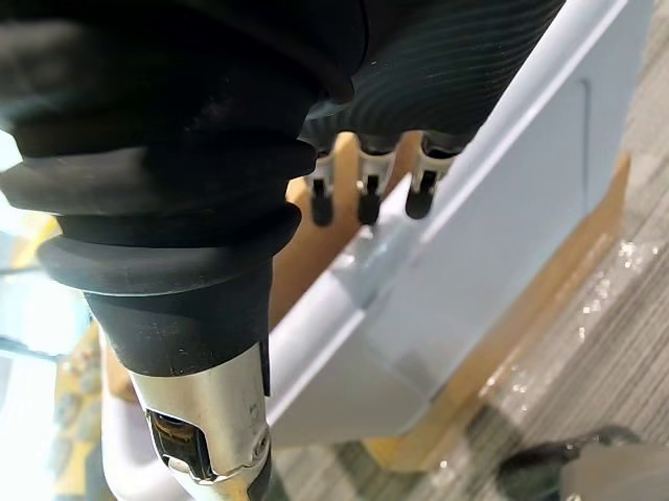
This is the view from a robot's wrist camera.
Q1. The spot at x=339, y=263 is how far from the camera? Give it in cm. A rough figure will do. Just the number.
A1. 16

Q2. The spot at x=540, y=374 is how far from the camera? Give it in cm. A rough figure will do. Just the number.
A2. 50

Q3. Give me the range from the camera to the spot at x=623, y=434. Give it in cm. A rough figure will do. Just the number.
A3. 42

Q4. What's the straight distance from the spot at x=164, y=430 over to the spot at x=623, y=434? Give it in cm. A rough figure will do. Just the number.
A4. 59

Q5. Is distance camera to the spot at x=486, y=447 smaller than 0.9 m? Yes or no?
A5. yes

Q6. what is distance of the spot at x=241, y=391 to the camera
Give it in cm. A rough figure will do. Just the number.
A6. 8

